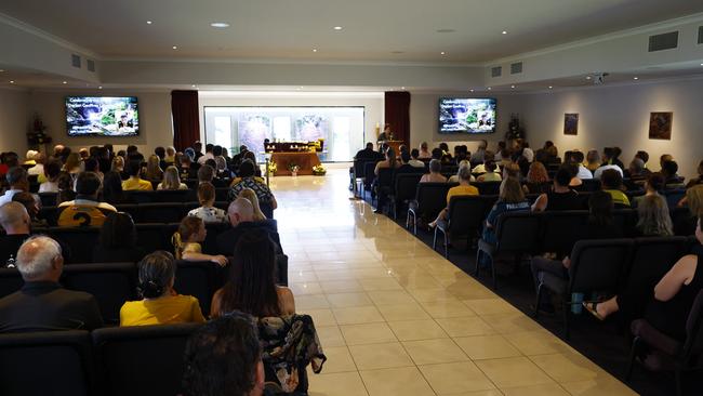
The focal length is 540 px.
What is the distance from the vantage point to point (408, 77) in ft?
50.4

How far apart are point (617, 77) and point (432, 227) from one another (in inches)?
247

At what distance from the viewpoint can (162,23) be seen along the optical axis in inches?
339

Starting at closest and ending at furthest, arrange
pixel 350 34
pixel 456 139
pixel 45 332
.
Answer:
1. pixel 45 332
2. pixel 350 34
3. pixel 456 139

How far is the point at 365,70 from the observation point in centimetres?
1495

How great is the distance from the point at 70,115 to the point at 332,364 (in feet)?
47.2

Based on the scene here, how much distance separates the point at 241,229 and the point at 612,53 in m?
8.71

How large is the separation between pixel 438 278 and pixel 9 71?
8.50 meters

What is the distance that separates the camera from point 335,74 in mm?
14758

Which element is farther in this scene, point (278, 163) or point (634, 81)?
point (278, 163)

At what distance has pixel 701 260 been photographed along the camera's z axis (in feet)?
11.0

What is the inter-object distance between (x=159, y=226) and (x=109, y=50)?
29.5 ft

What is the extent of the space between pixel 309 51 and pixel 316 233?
5.28 m

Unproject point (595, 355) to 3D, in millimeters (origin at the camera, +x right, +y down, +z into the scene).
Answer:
(1928, 1244, 4293)

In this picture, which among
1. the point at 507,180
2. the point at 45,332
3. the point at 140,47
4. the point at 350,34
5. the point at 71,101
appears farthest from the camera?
the point at 71,101

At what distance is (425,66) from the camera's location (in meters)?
15.5

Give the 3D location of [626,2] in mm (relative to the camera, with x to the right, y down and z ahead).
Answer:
(3632, -2576, 7168)

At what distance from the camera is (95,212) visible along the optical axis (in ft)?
16.7

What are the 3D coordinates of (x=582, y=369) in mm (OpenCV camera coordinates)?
(1729, 1283, 4066)

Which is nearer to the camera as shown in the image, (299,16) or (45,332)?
(45,332)

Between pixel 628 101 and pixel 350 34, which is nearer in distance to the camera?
pixel 350 34

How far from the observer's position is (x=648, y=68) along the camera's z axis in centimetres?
971

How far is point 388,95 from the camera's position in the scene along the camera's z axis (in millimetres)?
17750
